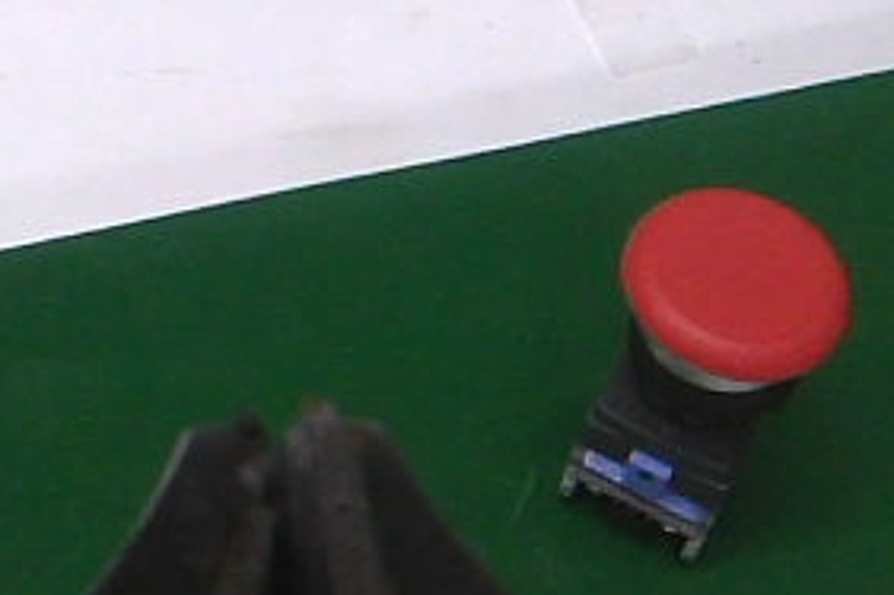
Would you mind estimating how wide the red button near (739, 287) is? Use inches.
Around 1.4 in.
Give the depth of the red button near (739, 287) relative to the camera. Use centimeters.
Around 25.3 cm.
